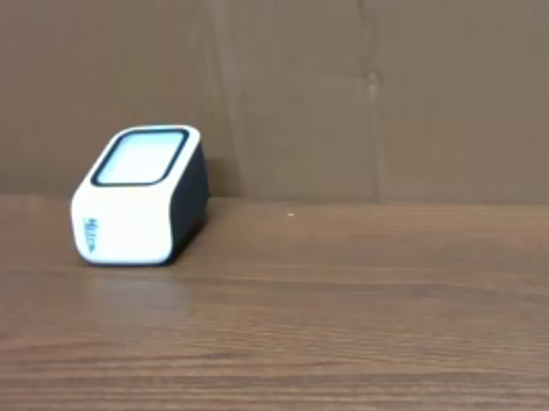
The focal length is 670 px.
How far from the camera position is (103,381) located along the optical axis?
1.469 ft

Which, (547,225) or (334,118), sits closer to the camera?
(547,225)

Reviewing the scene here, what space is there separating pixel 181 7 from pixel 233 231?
218mm

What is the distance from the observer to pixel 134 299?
54.5 centimetres

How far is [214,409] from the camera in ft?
1.316

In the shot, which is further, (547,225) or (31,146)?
(31,146)

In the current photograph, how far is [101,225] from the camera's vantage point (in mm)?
586

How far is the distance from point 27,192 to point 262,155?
31.5 cm

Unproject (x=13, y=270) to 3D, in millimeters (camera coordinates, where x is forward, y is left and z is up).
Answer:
(628, 225, -58)

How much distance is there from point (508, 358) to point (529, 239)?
167 millimetres

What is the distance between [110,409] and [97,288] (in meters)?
0.166

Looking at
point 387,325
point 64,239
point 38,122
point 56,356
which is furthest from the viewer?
point 38,122

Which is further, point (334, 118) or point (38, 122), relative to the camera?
point (38, 122)

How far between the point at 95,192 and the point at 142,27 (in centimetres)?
18.8

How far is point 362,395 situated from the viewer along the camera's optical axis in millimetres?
389

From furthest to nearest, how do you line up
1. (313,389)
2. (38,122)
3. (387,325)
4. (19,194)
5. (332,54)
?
(19,194) → (38,122) → (332,54) → (387,325) → (313,389)

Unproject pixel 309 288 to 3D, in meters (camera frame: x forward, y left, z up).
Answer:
(0.515, -0.029, -0.064)

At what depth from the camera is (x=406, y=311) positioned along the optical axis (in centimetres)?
46.5

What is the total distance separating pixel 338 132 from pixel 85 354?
304 millimetres

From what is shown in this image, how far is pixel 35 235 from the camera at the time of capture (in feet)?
2.275

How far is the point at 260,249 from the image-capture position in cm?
58.9

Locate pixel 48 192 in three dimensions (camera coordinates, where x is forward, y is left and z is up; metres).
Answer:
(0.825, 0.256, 0.015)

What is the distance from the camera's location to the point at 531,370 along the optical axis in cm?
38.0
